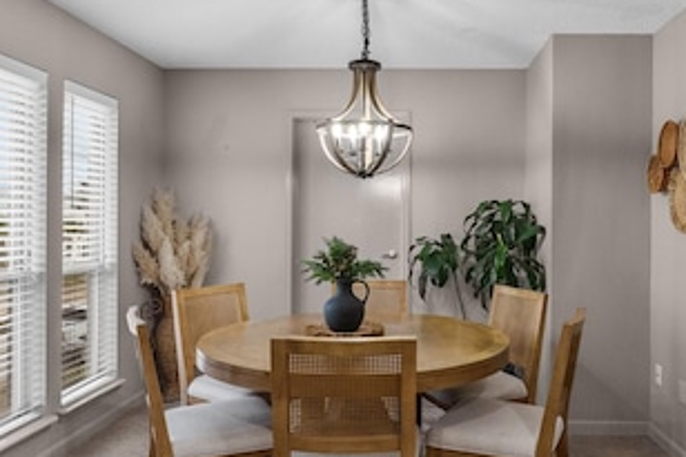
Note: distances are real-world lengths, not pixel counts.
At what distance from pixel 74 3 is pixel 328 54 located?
1.61 metres

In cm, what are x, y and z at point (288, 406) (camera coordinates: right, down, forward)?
(-16, 56, 212)

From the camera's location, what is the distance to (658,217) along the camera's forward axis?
3645mm

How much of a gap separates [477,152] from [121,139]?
8.15 feet

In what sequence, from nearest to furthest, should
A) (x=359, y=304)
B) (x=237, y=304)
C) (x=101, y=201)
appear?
(x=359, y=304) → (x=237, y=304) → (x=101, y=201)

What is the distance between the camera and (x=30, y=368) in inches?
139

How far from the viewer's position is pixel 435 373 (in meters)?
2.27

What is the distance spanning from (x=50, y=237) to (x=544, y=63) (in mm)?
3101

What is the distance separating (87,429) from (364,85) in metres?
2.58

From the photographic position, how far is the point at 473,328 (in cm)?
310

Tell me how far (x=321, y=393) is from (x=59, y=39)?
265 cm

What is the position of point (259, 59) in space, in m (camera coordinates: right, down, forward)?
(-0.57, -1.21, 4.69)

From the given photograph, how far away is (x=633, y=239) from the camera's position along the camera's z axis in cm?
377

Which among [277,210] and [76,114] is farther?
[277,210]

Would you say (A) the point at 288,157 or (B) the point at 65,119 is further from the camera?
(A) the point at 288,157

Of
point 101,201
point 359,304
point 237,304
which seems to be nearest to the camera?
point 359,304

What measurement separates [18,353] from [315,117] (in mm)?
2537

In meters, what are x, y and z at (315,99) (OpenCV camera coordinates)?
(-0.19, -0.98, 4.96)

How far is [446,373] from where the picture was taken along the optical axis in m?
2.29

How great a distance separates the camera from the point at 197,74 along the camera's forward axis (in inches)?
200

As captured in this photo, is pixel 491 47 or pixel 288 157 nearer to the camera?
pixel 491 47

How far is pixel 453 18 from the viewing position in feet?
11.9

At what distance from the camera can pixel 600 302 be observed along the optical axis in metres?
3.81
